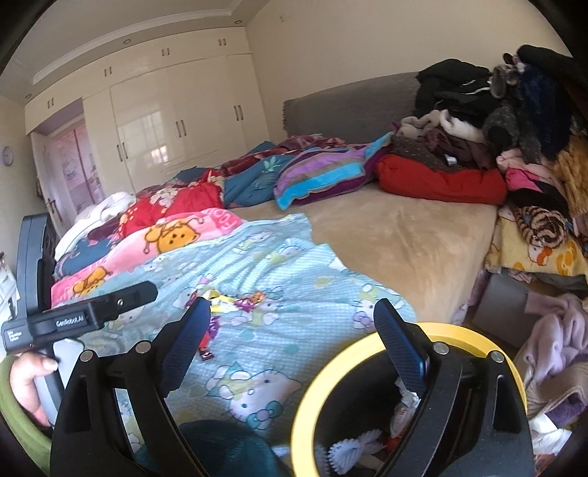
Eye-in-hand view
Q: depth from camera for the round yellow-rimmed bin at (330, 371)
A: approx. 221 mm
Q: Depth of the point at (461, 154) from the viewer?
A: approx. 619 mm
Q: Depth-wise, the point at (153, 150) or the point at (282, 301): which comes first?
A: the point at (282, 301)
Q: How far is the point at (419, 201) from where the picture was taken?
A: approx. 664 mm
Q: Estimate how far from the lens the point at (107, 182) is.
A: approx. 1962 mm
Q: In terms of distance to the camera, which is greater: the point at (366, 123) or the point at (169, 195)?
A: the point at (366, 123)
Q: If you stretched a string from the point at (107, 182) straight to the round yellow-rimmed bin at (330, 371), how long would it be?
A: approx. 2980 mm
